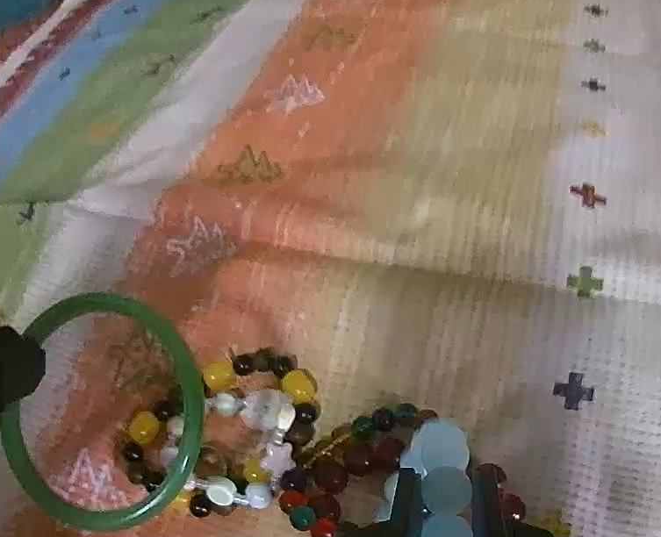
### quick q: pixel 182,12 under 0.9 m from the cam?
Yes

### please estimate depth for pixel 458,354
0.218 m

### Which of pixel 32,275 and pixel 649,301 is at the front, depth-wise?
Pixel 649,301

